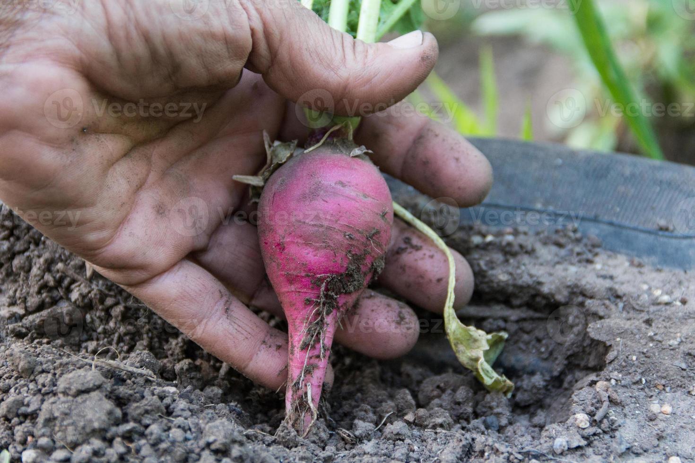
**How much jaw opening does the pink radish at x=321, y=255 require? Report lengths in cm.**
3.9

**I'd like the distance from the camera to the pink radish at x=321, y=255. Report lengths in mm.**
263

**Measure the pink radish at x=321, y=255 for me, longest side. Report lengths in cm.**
9.3

